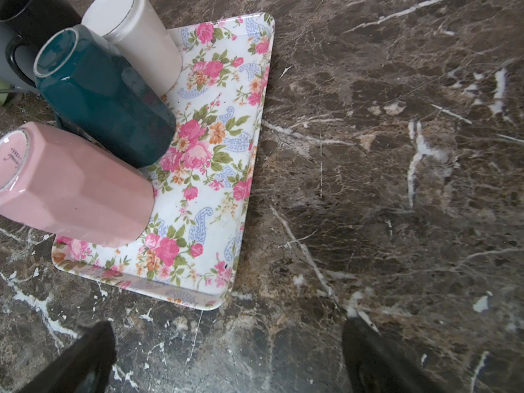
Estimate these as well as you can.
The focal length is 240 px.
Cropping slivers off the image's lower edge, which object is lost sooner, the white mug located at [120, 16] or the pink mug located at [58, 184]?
The pink mug.
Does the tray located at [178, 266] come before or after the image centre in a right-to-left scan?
After.
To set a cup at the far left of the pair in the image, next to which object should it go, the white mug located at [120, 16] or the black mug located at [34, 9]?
The black mug.
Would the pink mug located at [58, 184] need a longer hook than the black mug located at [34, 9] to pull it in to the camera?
No.
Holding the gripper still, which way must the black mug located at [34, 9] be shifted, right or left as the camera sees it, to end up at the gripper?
Right.
